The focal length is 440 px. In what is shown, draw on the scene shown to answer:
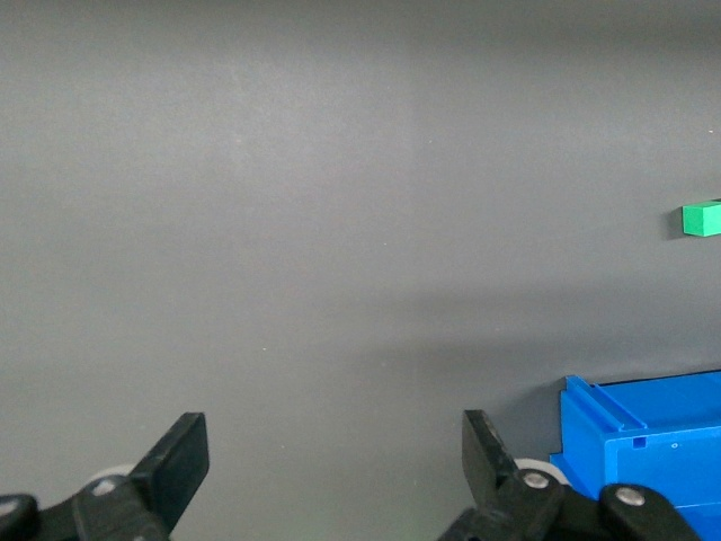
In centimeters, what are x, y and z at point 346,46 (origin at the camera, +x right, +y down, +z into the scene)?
(-2.0, -26.4, 50.2)

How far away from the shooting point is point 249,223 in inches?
21.38

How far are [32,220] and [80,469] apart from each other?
1.145ft

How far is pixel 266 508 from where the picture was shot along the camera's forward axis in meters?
0.62

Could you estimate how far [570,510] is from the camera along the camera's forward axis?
101 mm

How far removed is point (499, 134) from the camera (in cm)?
52.2

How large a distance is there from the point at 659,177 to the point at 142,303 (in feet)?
2.20

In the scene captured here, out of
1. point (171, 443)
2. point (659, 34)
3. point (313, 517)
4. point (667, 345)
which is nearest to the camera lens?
point (171, 443)

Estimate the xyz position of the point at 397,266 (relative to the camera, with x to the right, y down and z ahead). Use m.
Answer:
(0.042, -0.011, 0.554)

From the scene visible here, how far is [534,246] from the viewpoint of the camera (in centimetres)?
54.9

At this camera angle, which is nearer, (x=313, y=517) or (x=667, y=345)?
(x=667, y=345)

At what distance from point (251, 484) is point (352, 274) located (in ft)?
1.10

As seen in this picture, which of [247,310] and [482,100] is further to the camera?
[247,310]

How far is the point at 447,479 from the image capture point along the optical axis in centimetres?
61.3

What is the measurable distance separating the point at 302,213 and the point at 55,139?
0.31 metres

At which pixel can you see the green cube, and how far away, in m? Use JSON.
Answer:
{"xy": [700, 218], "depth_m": 0.520}

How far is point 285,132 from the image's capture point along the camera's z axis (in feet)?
1.71

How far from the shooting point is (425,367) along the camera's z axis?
581mm
